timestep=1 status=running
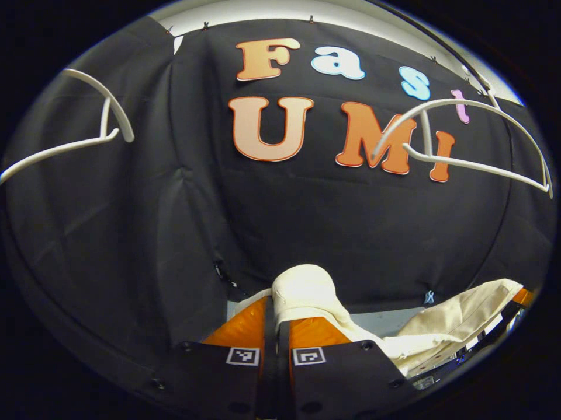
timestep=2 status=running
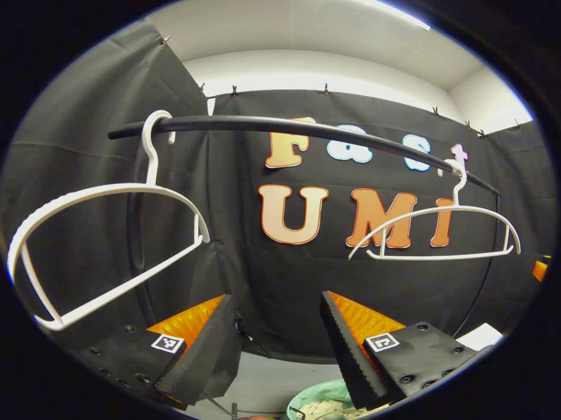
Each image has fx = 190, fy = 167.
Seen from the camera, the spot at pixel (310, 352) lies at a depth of 0.958 m.
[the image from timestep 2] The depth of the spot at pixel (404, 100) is 0.879 m.
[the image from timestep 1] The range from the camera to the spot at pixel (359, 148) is 0.707 m.
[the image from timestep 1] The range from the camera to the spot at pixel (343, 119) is 0.659 m.
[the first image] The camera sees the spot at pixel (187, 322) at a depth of 0.703 m.
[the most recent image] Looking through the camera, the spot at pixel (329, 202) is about 0.899 m away.
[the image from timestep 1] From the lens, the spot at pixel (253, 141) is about 0.738 m away.
